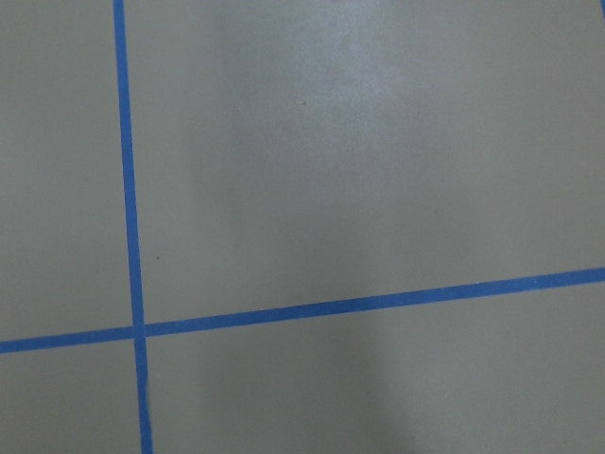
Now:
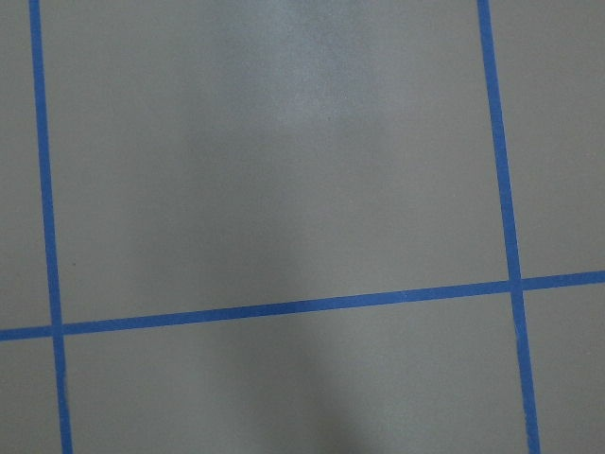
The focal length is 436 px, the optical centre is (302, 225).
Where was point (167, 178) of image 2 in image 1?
[258, 161]
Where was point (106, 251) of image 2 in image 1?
[192, 242]
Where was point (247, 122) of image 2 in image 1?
[343, 98]
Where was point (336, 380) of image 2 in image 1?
[459, 386]
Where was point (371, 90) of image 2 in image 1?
[481, 55]
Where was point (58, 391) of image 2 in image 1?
[139, 400]
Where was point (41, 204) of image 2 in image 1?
[123, 195]
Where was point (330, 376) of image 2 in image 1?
[452, 381]
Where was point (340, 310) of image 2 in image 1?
[460, 303]
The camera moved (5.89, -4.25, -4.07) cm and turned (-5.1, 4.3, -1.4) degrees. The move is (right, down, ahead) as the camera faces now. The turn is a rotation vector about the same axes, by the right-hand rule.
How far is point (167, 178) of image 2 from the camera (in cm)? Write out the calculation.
Same point in image 1: (258, 161)
Lens distortion: small
Without the rotation = (258, 161) rotated by (5.1, -4.3, 1.4) degrees = (226, 118)
Shift in y = 118 - 178 = -60 px
Pixels from centre = 118 - 225 = -107 px
Depth = (focal length · move down - pixels from centre · move ahead) / shift = (436 · (-4.25) - (-107) · (-4.07)) / (-60) = (-1853 - 435.49) / (-60) = -2288.49 / (-60) = 38.1 cm
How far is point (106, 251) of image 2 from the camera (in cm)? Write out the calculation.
Same point in image 1: (192, 242)
Lens distortion: small
Without the rotation = (192, 242) rotated by (5.1, -4.3, 1.4) degrees = (156, 200)
Shift in y = 200 - 251 = -51 px
Pixels from centre = 200 - 225 = -25 px
Depth = (focal length · move down - pixels from centre · move ahead) / shift = (436 · (-4.25) - (-25) · (-4.07)) / (-51) = (-1853 - 101.75) / (-51) = -1954.75 / (-51) = 38.3 cm
